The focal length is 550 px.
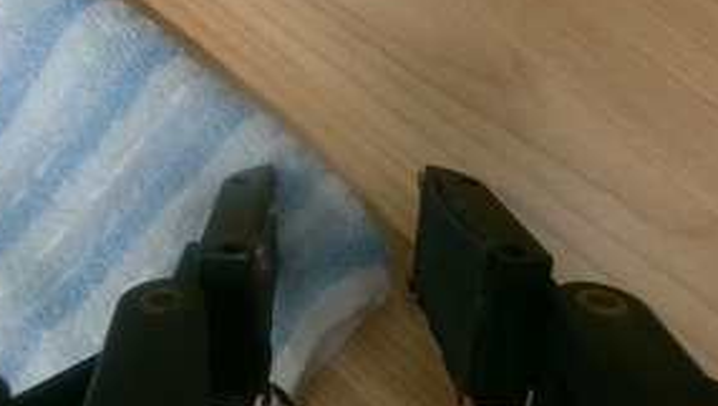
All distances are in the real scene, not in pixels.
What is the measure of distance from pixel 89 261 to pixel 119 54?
4.5 cm

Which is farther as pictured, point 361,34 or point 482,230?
point 361,34

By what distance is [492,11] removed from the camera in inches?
4.81

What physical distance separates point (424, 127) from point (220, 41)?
0.159 feet

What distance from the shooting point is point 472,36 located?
122mm

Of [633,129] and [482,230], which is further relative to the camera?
[633,129]

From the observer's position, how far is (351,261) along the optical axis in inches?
3.82

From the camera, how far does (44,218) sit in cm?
11.1

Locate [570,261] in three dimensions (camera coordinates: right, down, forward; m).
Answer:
(0.043, 0.012, 0.120)

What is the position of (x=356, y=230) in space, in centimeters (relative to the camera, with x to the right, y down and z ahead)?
(-0.1, 0.5, 10.2)

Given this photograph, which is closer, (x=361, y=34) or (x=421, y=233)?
(x=421, y=233)

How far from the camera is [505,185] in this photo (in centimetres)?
12.0

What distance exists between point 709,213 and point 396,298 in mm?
67

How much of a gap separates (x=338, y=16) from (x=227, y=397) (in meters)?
0.083

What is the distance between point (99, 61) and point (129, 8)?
0.045 feet

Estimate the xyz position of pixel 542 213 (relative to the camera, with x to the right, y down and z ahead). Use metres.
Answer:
(0.038, 0.002, 0.120)

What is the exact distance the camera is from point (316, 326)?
98 millimetres

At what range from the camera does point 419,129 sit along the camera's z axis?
0.119 meters

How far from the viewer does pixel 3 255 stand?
0.110 metres

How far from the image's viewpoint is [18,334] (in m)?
0.109

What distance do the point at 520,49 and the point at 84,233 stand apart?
0.102 m
